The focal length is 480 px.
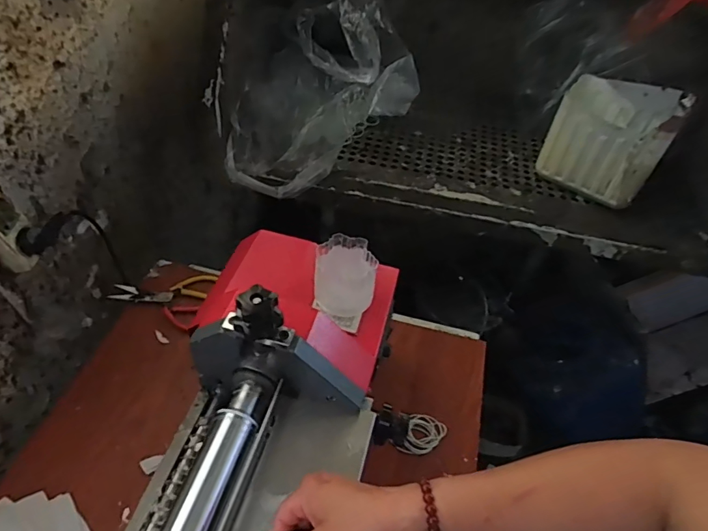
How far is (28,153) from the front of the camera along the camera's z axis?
677 millimetres

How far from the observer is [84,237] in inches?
33.12

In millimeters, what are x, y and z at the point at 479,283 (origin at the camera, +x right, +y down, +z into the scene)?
(336, 48, 1289)

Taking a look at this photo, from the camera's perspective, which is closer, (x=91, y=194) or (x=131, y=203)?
(x=91, y=194)

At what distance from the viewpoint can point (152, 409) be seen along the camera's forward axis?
0.691 m

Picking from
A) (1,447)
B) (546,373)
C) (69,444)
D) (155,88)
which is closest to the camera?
(69,444)

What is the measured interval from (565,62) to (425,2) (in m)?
0.345

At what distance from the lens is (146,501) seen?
18.93 inches

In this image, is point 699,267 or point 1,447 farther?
point 699,267

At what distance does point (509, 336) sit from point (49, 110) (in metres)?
1.128

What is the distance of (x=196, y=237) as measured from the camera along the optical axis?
1319 millimetres

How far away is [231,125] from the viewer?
2.876ft

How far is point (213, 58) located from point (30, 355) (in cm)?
58.5

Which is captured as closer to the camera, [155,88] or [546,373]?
[155,88]

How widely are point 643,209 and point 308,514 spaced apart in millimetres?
858

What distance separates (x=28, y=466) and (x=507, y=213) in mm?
859

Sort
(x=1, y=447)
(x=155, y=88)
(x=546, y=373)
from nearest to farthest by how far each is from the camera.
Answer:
(x=1, y=447) → (x=155, y=88) → (x=546, y=373)

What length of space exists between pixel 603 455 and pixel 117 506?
571mm

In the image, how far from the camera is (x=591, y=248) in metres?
0.898

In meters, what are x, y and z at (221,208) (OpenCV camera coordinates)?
(-0.400, -0.171, 1.437)

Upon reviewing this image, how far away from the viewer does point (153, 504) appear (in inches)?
18.58

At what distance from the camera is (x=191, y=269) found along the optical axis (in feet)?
2.876

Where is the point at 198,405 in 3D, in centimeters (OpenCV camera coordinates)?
(-18.1, 16.3, 55.0)
